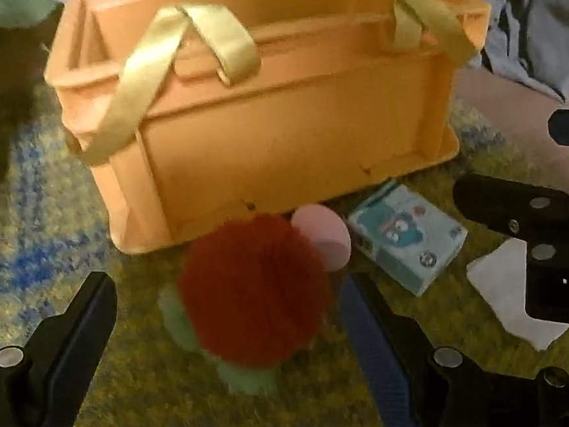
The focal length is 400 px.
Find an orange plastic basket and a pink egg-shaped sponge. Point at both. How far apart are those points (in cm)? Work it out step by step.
Orange plastic basket: pixel (336, 114), depth ~ 25.2 cm
Pink egg-shaped sponge: pixel (318, 224), depth ~ 23.7 cm
Offset in the image plane ~ 7.0 cm
Depth offset = 25.2 - 23.7 = 1.5 cm
Total distance = sqrt(offset in the image plane**2 + depth offset**2) = sqrt(7.0**2 + 1.5**2) = 7.2 cm
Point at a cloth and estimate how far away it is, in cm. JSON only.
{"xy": [500, 274], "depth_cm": 21.5}
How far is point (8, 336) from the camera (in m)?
0.226
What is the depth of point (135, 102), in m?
0.188
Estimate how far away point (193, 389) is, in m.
0.198
